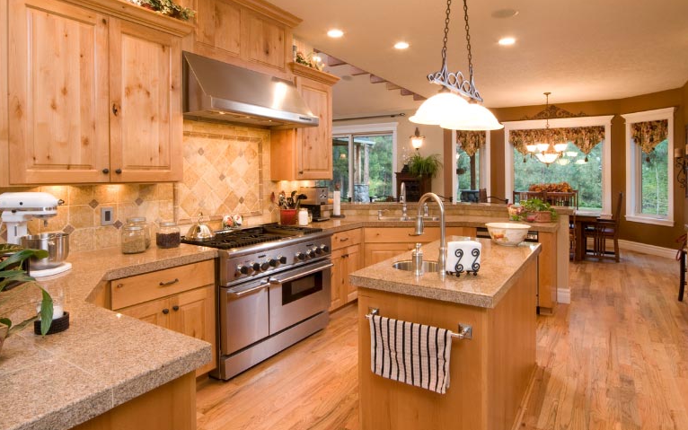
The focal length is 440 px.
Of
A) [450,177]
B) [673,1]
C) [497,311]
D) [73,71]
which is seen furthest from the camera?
[450,177]

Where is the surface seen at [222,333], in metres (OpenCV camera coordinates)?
(-0.80, 0.78, 2.89)

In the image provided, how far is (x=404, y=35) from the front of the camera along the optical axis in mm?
4468

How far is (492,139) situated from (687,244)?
514 centimetres

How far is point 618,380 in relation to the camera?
2993mm

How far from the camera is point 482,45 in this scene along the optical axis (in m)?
4.82

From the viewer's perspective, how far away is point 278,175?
13.6 feet

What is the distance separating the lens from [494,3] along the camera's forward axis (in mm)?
3655

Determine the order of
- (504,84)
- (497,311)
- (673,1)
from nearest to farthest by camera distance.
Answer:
(497,311), (673,1), (504,84)

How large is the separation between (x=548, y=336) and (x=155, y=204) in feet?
11.1

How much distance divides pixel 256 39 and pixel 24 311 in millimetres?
2754

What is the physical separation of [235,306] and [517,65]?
477cm

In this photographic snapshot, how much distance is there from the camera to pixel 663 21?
13.7 ft

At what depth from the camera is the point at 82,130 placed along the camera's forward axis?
2407 mm

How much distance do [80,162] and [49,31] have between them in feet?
2.18

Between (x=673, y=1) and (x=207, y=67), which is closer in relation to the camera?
(x=207, y=67)

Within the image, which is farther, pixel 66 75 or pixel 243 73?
pixel 243 73

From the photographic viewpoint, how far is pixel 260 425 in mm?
2417

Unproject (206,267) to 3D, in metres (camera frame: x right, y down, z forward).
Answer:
(-0.87, 0.33, 2.79)

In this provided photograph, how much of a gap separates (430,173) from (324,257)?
6.06 meters

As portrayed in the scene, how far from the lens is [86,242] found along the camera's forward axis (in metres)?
2.73

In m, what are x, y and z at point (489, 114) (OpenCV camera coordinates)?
(0.78, -0.54, 2.38)

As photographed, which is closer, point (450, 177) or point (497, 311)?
point (497, 311)
